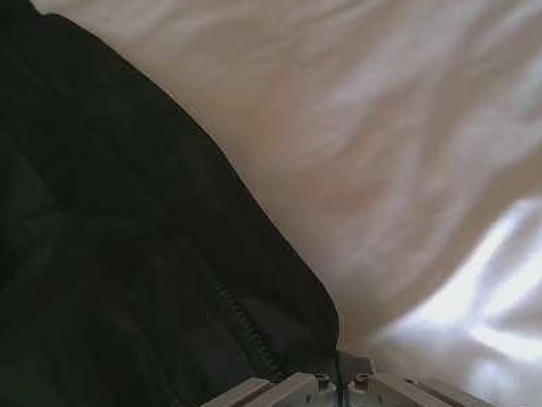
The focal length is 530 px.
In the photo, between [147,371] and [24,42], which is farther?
[24,42]

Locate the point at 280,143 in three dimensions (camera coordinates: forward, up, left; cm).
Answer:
(35.2, 3.9, -0.7)

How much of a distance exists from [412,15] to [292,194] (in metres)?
0.183

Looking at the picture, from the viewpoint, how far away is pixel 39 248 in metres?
0.330

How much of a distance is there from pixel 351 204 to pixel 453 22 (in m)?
0.177

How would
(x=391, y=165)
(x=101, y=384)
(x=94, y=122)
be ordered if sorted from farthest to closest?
1. (x=94, y=122)
2. (x=391, y=165)
3. (x=101, y=384)

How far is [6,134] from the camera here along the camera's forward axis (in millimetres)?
405

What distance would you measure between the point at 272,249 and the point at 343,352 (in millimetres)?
73

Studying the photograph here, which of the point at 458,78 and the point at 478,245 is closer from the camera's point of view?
the point at 478,245

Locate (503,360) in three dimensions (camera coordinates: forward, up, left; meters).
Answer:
(0.236, -0.074, -0.110)

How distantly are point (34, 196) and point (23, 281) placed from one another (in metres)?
0.070

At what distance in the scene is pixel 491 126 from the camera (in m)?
0.317

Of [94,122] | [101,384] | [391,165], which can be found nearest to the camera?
[101,384]

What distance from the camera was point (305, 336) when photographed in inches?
10.23

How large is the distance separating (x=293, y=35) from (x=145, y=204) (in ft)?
0.599

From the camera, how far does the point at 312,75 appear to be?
387 mm

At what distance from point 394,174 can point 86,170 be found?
20.9 cm

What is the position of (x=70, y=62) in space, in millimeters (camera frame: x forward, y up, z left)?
(463, 118, 168)

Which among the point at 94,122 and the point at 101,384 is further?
the point at 94,122

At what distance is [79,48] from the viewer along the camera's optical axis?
475 mm

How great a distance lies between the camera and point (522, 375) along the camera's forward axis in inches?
9.07

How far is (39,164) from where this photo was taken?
0.379 m

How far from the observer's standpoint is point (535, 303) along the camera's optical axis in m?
0.247
